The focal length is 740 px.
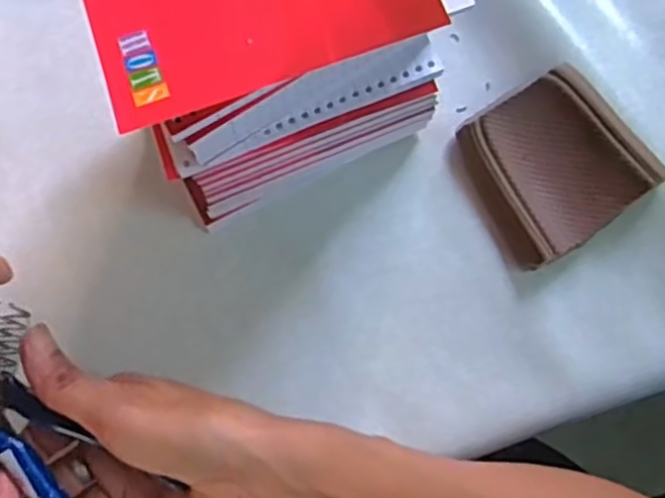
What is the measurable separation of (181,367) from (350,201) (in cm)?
12.7

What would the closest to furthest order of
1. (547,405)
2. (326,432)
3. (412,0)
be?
(412,0) → (326,432) → (547,405)

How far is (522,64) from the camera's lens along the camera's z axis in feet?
1.363

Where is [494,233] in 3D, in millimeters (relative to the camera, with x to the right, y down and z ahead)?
(91, -9, 405)

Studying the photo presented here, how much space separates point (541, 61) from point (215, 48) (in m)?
0.214

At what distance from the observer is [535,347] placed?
393 millimetres

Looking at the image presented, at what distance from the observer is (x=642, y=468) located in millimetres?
1274

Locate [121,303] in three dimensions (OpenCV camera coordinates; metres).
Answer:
(-0.111, 0.028, 0.411)

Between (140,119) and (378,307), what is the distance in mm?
179

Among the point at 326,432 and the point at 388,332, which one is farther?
the point at 388,332

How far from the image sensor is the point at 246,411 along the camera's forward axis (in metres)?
0.327

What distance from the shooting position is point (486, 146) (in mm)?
397

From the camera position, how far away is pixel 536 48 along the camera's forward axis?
1.357 ft

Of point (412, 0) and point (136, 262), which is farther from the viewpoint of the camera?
point (136, 262)

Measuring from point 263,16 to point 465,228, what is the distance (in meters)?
0.177

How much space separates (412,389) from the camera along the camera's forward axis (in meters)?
0.396

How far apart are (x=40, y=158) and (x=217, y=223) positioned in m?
0.107

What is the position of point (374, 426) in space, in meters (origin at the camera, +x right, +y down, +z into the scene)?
(0.024, 0.092, 0.394)

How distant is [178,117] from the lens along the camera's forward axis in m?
0.281

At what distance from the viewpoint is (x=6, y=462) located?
341 millimetres

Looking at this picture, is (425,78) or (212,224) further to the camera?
(212,224)

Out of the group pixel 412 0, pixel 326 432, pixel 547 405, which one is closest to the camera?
pixel 412 0

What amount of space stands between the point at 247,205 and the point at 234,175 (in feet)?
0.104
